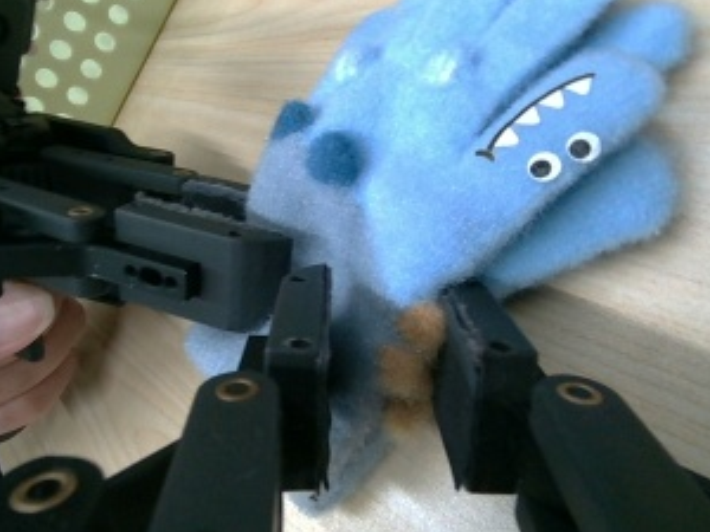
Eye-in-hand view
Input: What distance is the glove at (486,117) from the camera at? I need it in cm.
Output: The glove at (486,117) sits about 10.8 centimeters away.
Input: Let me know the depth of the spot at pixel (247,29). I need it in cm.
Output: About 21.1 centimeters.
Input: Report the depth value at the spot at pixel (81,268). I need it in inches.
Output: Close to 4.4 inches.
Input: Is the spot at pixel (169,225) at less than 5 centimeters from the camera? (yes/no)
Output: No.
